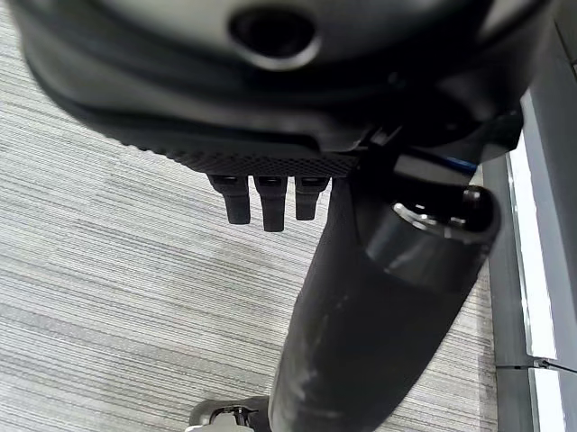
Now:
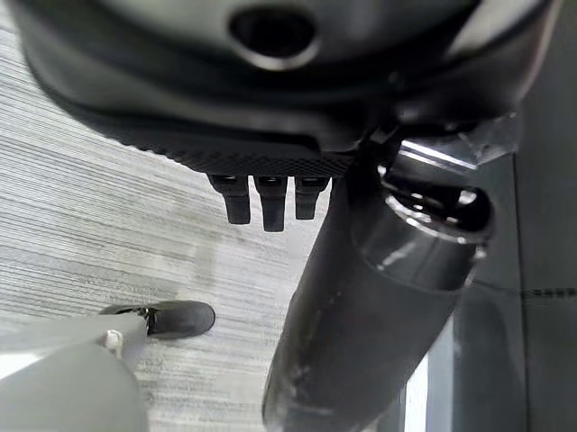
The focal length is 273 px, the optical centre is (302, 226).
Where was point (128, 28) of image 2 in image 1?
on the gripper
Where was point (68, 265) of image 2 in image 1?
[162, 347]
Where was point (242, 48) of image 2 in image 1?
on the gripper
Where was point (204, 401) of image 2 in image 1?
out of view
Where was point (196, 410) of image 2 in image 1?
out of view
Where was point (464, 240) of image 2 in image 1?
on the gripper
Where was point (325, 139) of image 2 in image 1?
on the gripper
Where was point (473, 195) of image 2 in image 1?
on the gripper
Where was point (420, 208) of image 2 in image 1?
on the gripper
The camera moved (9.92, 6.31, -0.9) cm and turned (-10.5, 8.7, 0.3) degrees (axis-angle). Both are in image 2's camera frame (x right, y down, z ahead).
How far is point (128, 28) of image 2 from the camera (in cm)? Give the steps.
Match in image 1: it moves with the camera, so can't triangulate
Depth ≈ 4.1 cm
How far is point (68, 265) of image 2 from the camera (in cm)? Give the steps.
Match in image 1: (162, 347)
Lens distortion: small
Without the rotation = (162, 347) rotated by (10.5, -8.7, -0.3) degrees = (117, 300)
Shift in x = 117 - 68 = 49 px
Pixels from centre = 117 - 302 = -185 px
Depth = (focal length * move right - pixels from centre * move ahead) / shift = (273 * 9.92 - (-185) * (-0.9)) / 49 = (2708.16 - 166.5) / 49 = 2541.66 / 49 = 51.9 cm
